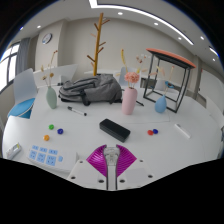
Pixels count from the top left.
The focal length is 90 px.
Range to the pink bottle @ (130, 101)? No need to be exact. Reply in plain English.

From the lens, the pink bottle @ (130, 101) is about 46 centimetres away.

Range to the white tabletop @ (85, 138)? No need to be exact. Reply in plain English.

From the lens, the white tabletop @ (85, 138) is about 33 centimetres away.

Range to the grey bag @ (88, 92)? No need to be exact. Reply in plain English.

From the lens, the grey bag @ (88, 92) is about 52 centimetres away.

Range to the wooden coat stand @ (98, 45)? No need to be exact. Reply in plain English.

From the lens, the wooden coat stand @ (98, 45) is about 84 centimetres away.

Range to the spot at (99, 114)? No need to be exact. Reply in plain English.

From the lens, the spot at (99, 114) is about 49 centimetres away.

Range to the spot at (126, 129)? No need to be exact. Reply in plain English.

From the lens, the spot at (126, 129) is about 35 centimetres away.

